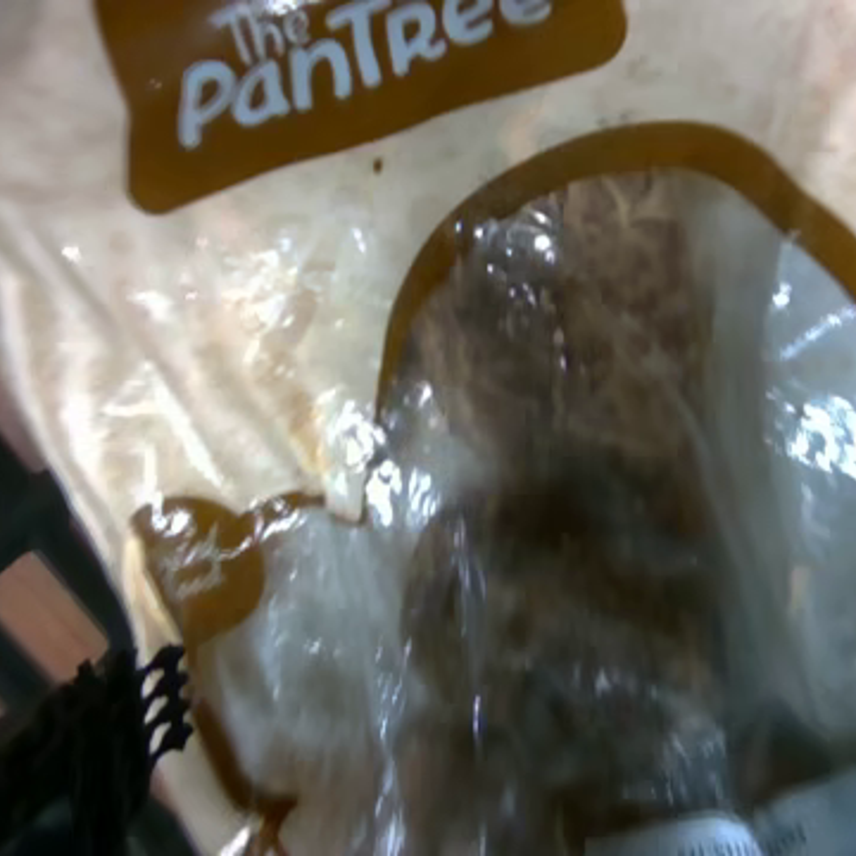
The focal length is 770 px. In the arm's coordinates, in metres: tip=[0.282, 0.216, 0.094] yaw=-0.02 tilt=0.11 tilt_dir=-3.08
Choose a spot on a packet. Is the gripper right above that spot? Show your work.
Packet: pixel (586, 355)
Where the gripper would land: (537, 594)
Error right in the image ≈ 0.004 m
Error up in the image ≈ 0.034 m
Image right, in the arm's axes = (cos(yaw), sin(yaw)) = (cos(-0.02), sin(-0.02)) = (1.000, -0.020)
Image up, in the arm's axes = (-sin(yaw), cos(yaw)) = (0.020, 1.000)
Move = error right * image right + error up * image up = 0.004 * (1.000, -0.020) + 0.034 * (0.020, 1.000) = (0.005, 0.034) m
Goal = tip + move = (0.282, 0.216) + (0.005, 0.034) = (0.287, 0.250) m
Length of the move = sqrt(0.005^2 + 0.034^2) = 0.034 m
Lined up (within 0.02 m)? 0.034 >= 0.02, so no
